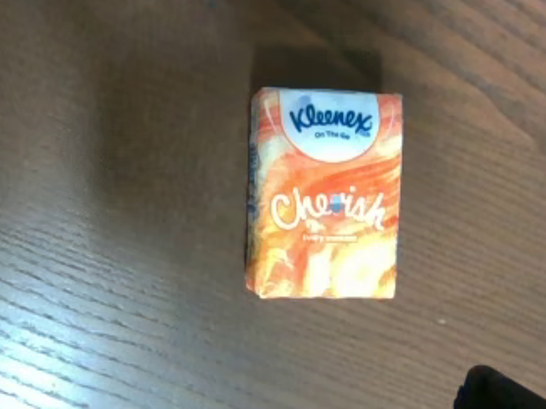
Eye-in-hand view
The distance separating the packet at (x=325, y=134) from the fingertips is 117 millimeters.
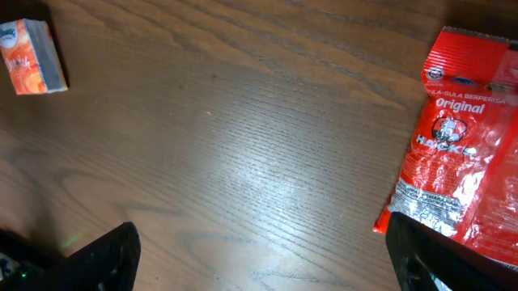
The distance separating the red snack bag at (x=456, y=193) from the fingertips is 158 millimeters.
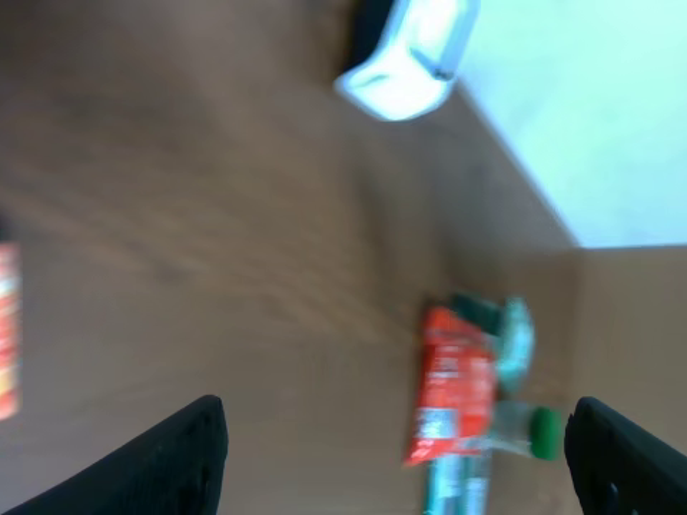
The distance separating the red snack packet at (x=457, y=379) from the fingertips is 419 millimeters.
